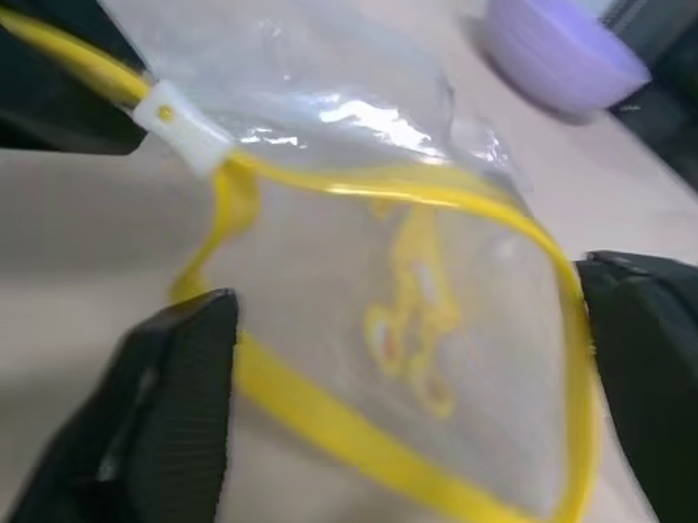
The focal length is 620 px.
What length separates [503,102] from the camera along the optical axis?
0.41 meters

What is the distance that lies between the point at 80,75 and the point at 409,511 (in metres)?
0.12

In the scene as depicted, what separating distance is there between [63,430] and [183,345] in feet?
0.06

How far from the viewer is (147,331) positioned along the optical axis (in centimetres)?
8.1

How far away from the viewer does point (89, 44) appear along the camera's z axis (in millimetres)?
81

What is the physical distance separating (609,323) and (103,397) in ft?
0.22

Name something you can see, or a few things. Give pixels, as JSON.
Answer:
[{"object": "clear plastic bag", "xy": [375, 258]}]

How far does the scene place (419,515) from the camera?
0.14 meters

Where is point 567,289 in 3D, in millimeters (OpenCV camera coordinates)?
(35, 4, 99)

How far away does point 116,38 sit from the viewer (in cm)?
8.4

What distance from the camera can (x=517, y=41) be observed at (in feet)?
1.32

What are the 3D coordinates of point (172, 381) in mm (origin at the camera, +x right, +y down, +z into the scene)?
(-21, 14, 74)

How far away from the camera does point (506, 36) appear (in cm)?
40.8

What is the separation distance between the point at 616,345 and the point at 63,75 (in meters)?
0.08

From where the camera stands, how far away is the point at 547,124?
1.411 ft
